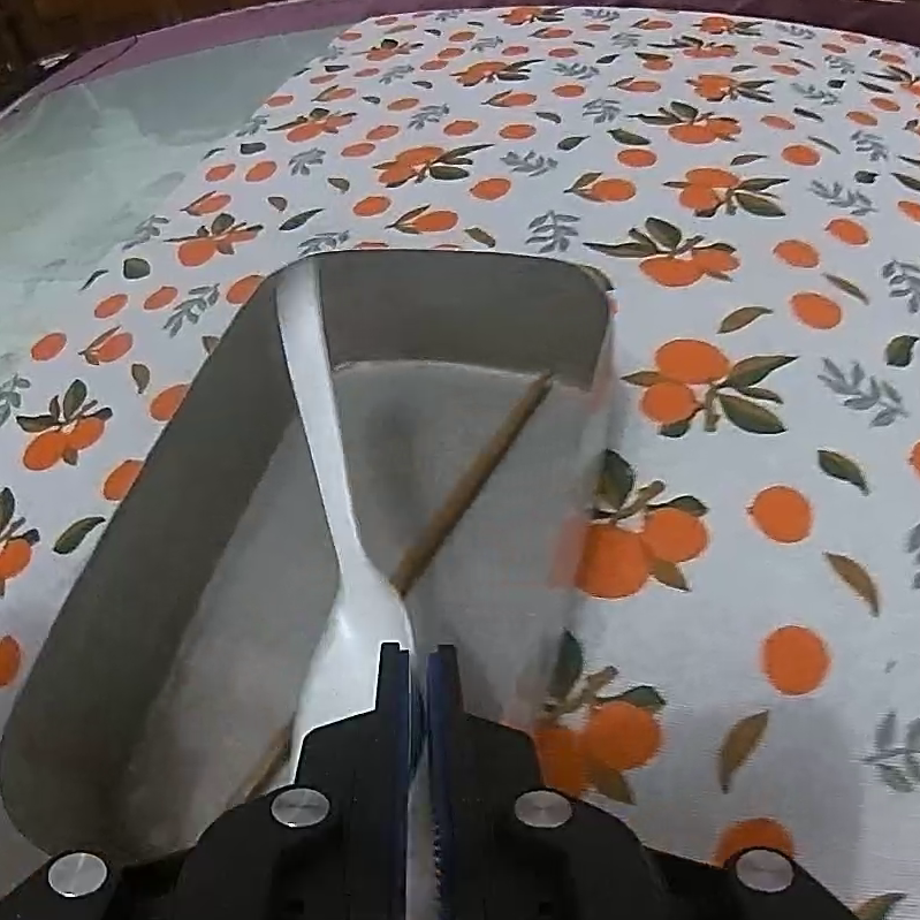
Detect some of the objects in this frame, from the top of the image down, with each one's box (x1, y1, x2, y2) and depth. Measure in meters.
gray metal tray: [0, 251, 613, 864], 0.216 m
wooden chopstick: [228, 372, 552, 806], 0.221 m

